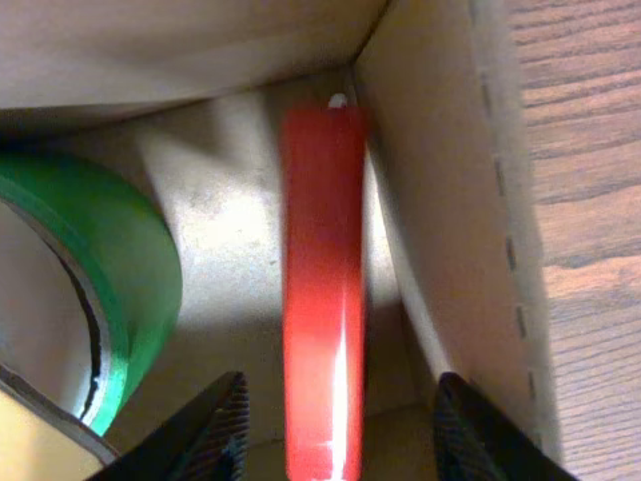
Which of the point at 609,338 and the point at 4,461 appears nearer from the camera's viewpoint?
the point at 4,461

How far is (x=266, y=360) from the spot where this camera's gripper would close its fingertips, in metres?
0.07

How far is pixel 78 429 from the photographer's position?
0.234ft

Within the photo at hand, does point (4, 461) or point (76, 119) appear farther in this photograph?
point (76, 119)

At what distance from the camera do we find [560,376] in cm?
17.1

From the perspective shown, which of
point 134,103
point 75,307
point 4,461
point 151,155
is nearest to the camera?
point 4,461

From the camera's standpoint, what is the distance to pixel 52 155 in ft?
0.45

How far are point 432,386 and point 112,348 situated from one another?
0.328ft

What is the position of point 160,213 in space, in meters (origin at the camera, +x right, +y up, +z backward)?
(-0.055, 0.009, -0.151)

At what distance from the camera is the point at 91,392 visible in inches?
4.14

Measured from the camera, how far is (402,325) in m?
0.16

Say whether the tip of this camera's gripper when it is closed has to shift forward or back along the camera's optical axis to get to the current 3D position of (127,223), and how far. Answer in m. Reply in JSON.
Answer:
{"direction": "forward", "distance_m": 0.033}

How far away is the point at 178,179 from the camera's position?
0.488ft

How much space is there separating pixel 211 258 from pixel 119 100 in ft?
0.20

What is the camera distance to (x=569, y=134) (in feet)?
0.49

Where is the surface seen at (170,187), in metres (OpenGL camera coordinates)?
(-0.051, 0.018, -0.149)

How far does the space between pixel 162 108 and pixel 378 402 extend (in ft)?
0.43

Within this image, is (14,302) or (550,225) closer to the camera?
(14,302)

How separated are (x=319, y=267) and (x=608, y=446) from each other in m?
0.17

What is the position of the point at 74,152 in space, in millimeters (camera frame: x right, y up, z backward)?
(-81, 29, -146)

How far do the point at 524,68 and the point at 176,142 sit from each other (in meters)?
0.12

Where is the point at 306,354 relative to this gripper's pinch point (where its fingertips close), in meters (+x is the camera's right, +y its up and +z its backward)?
(-0.006, 0.006, -0.011)

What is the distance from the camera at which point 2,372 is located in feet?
0.23

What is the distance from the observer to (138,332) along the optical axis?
11.6 centimetres

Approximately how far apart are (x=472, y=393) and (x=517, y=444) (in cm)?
2.0

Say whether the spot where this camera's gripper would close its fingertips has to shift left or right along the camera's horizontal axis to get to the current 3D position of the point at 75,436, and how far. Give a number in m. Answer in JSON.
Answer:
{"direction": "left", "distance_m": 0.042}

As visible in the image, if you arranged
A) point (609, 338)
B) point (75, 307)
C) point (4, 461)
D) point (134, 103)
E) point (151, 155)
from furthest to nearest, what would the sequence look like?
1. point (609, 338)
2. point (151, 155)
3. point (134, 103)
4. point (75, 307)
5. point (4, 461)
